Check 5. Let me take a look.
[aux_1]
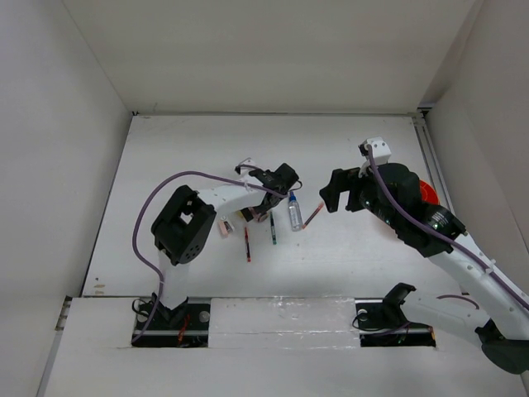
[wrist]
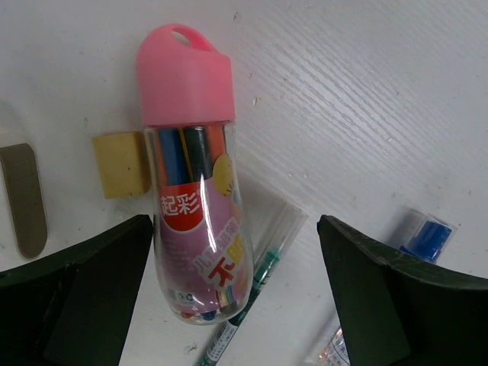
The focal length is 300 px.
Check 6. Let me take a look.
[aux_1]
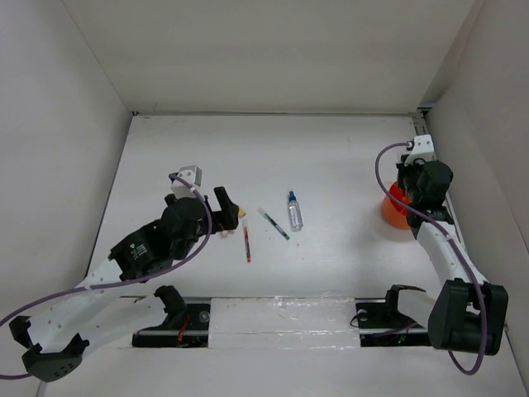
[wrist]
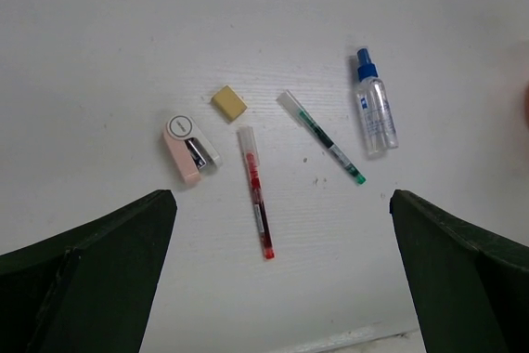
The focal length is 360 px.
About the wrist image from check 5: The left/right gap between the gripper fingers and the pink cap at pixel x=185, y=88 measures 2 cm to the left.
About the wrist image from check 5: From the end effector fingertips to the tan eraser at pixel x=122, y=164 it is 6 cm.
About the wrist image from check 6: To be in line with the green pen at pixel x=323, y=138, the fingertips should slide 4 cm to the right.
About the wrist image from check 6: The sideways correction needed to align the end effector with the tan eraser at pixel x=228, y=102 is 6 cm to the left.
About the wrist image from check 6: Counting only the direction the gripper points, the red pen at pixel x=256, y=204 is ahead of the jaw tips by 12 cm.
